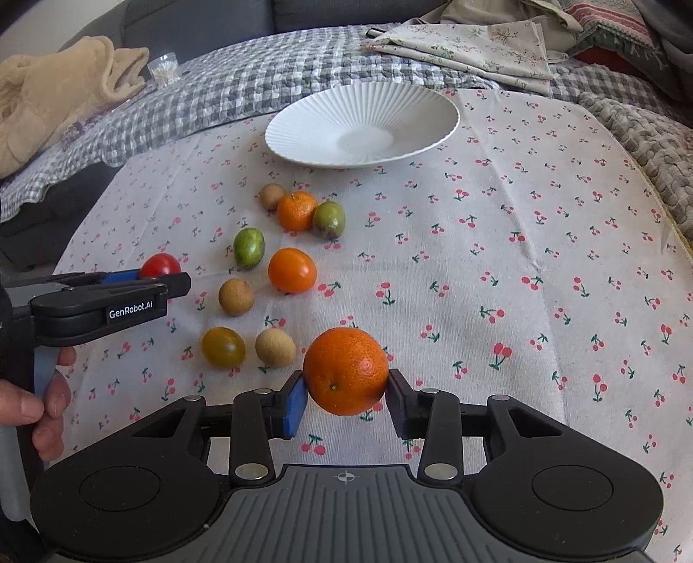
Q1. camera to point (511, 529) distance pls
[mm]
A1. 38 mm or so.

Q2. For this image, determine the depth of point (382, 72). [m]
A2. About 0.399 m.

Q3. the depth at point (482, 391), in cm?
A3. 18.4 cm.

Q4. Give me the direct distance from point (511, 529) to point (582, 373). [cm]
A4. It's about 18.7 cm.

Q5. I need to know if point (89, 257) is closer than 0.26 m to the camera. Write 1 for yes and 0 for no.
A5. 0

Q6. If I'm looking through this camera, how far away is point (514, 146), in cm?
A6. 31.3 cm from the camera.

